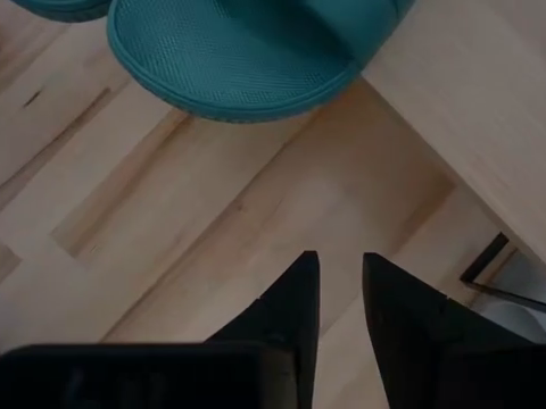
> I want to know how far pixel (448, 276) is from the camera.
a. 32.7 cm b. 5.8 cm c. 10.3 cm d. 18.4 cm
a
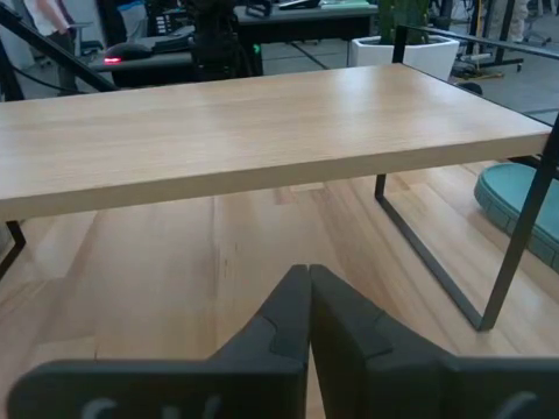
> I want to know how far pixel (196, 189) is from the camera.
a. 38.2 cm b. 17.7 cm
b
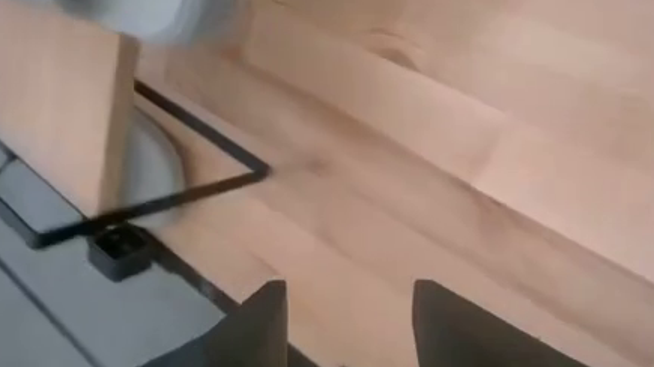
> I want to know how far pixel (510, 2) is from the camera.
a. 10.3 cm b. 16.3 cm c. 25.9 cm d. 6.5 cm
c
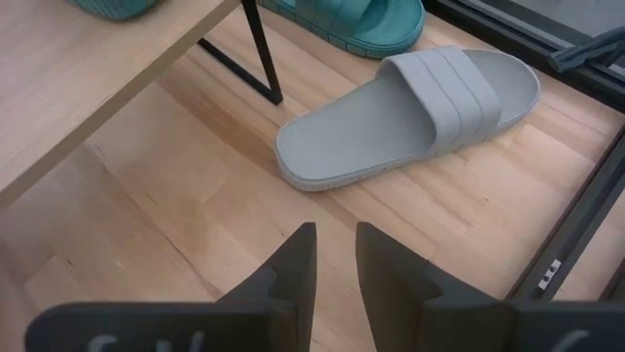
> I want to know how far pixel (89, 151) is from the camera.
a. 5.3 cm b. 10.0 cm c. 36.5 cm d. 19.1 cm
c
